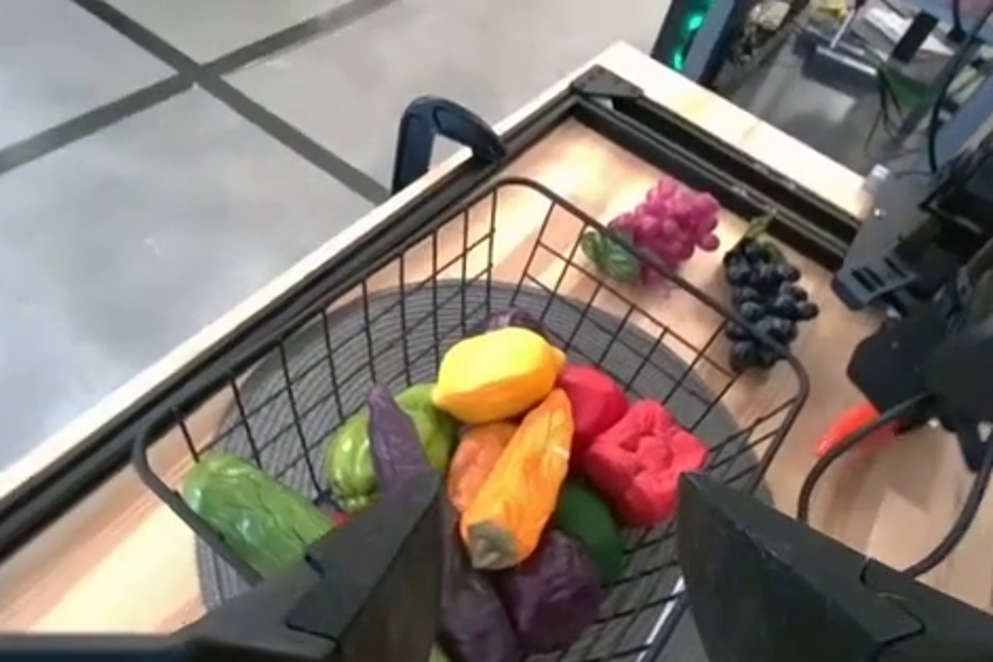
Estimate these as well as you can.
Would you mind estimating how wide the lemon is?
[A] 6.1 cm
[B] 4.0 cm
[A]
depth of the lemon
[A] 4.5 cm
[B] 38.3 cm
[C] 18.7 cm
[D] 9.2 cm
[B]
